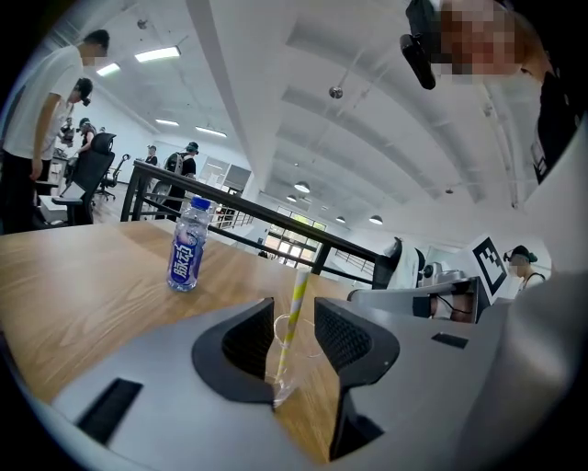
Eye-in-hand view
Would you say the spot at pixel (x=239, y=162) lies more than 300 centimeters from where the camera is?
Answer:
yes
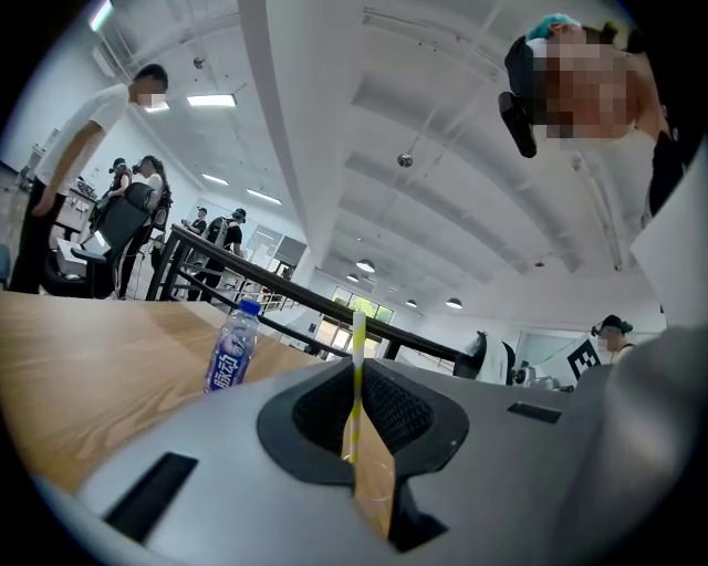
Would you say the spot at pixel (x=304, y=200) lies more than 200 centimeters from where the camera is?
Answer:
yes
